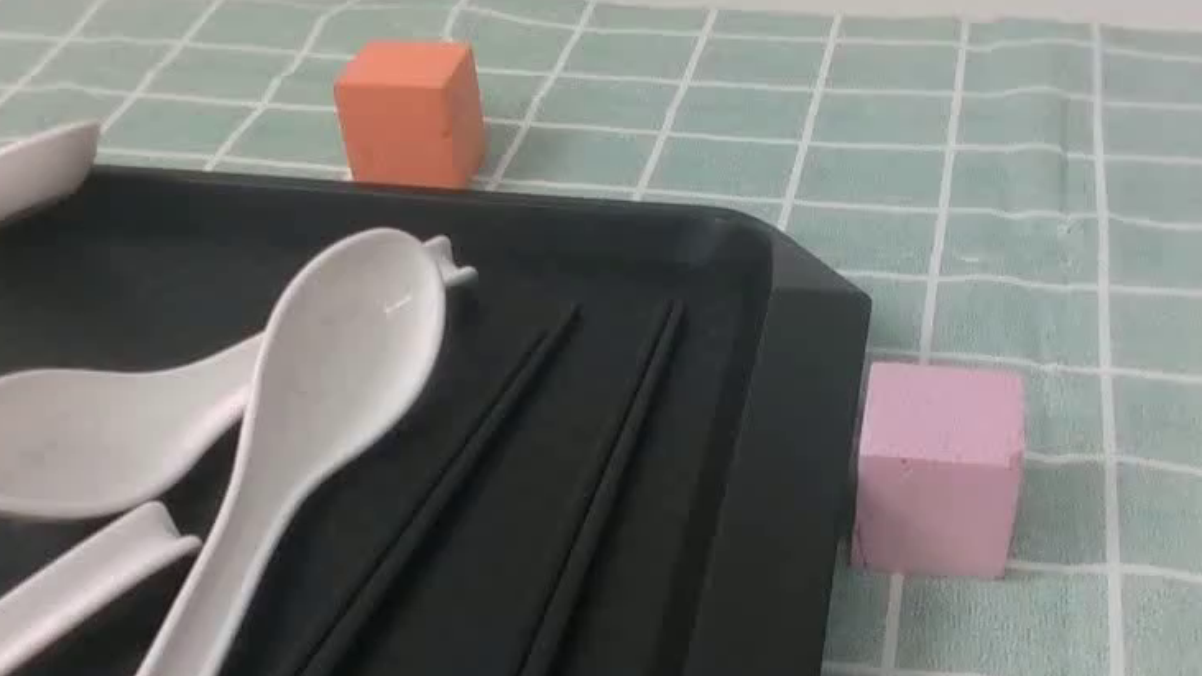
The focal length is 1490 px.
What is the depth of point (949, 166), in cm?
47.1
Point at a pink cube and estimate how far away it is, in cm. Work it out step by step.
Location: (936, 466)
Endpoints: (934, 576), (946, 366)
Apparent size = √((946 - 934)² + (576 - 366)²) = 210 px
Real size ≈ 4.8 cm
Distance from the camera = focal length × real size / apparent size = 1490 × 4.8 / 210 = 34.1 cm
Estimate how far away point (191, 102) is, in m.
0.52
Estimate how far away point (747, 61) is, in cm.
52.8
